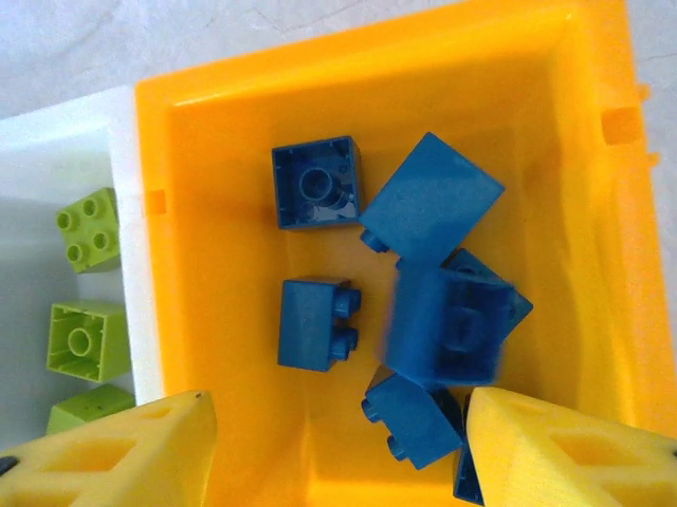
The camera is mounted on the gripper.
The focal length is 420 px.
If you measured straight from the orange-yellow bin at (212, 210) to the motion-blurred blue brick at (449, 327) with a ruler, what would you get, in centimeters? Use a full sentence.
In the real scene, the orange-yellow bin at (212, 210) and the motion-blurred blue brick at (449, 327) are separated by 8.2 cm, point to point.

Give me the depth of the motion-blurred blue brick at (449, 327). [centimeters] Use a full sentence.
Measured from the camera, the motion-blurred blue brick at (449, 327) is 12.7 cm away.

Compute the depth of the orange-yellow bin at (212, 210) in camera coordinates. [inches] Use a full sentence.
The estimated depth of the orange-yellow bin at (212, 210) from the camera is 5.1 in.

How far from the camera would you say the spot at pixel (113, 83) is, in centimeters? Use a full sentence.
The spot at pixel (113, 83) sits 21.1 cm from the camera.

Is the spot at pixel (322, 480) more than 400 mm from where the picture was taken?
no

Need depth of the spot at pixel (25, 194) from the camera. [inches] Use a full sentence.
The spot at pixel (25, 194) appears at a camera distance of 7.2 in.

